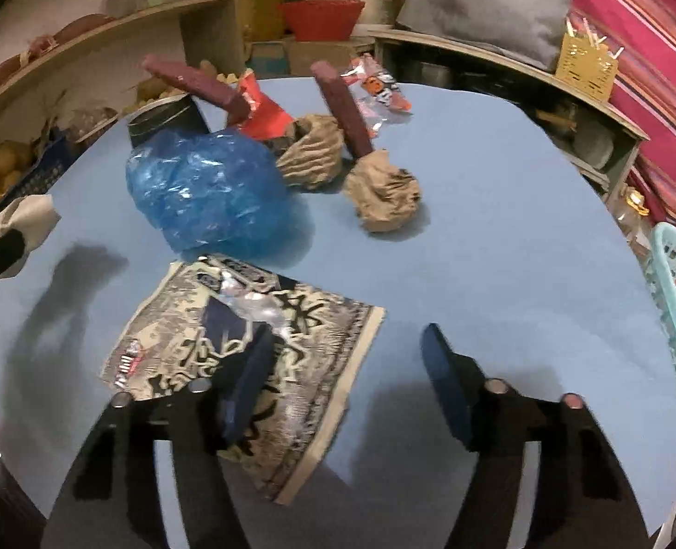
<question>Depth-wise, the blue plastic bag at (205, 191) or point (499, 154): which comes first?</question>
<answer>the blue plastic bag at (205, 191)</answer>
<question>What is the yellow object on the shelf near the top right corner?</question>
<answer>It is a yellow holder with holes in its sides and thin white sticks standing in it.</answer>
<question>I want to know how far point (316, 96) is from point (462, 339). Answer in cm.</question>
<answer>32.3 cm</answer>
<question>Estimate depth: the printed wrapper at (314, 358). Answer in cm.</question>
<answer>10.4 cm</answer>
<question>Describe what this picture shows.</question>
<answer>A two-fingered gripper is held over a blue table with a crumpled blue plastic bag, balls of brown paper, dark red sticks and printed packaging on it, with cluttered shelves behind.</answer>
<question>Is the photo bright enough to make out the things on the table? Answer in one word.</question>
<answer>Yes</answer>
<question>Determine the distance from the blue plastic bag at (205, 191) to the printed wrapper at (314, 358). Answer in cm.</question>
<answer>9.0 cm</answer>
